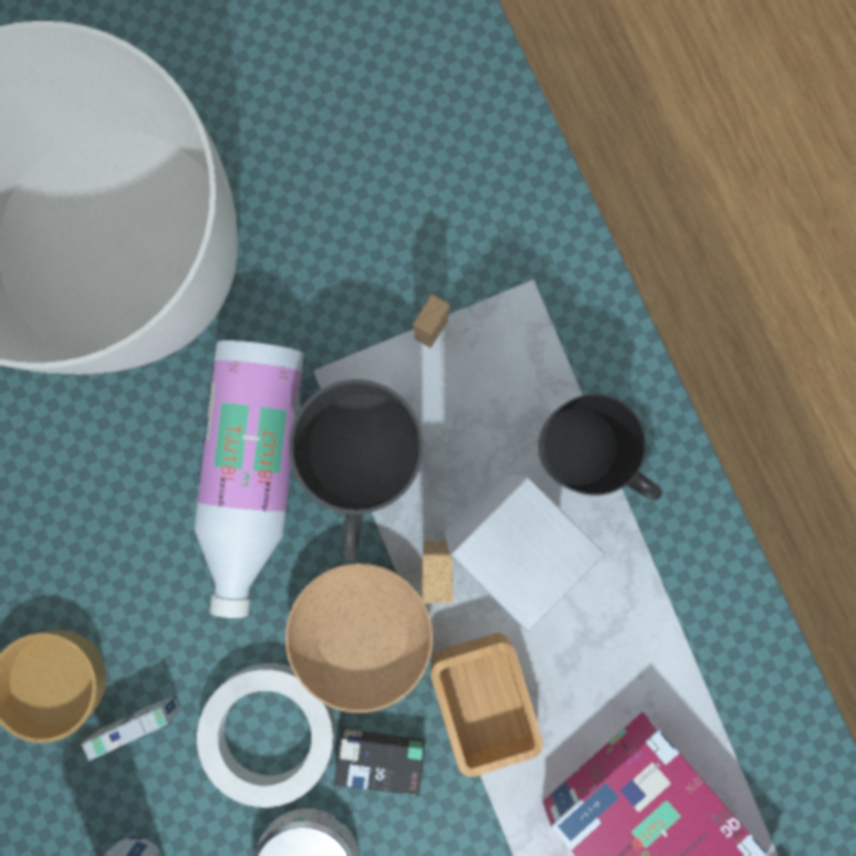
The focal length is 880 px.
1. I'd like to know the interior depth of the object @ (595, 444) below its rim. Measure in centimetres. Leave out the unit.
7.6
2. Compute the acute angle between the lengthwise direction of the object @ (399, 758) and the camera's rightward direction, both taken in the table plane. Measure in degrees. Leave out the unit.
7
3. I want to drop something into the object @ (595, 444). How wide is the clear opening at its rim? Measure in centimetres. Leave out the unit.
7.4
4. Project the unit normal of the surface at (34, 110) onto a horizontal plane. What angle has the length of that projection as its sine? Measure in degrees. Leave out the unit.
81
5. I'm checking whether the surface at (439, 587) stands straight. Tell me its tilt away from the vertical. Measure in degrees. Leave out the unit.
90
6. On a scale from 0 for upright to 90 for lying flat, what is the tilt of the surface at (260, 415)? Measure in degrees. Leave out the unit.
68
